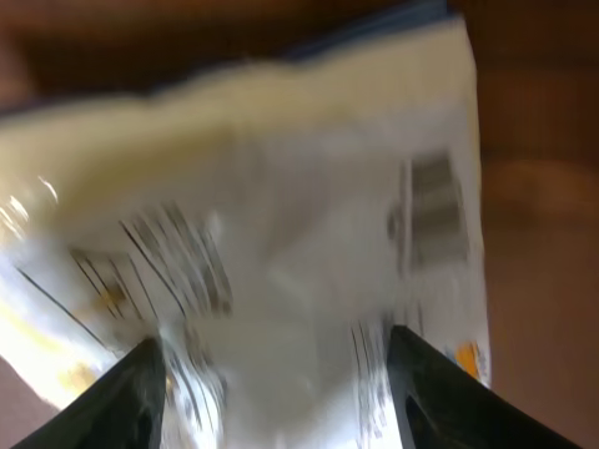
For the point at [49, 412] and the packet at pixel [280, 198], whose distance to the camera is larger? The point at [49, 412] is farther.
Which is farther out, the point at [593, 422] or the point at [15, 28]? The point at [593, 422] is further away.
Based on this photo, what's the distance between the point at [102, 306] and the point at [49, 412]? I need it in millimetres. 59 millimetres
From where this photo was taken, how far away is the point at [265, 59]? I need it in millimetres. 106 millimetres from the camera.
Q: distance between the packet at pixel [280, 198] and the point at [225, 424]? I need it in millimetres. About 60 millimetres apart.
